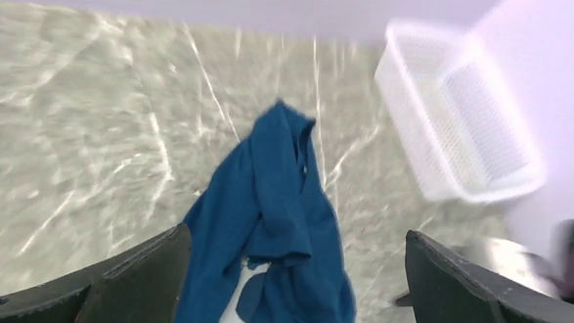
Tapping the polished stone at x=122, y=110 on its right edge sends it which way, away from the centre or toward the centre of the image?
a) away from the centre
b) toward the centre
a) away from the centre
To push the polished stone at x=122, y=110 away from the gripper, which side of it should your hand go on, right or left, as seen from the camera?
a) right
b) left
a) right
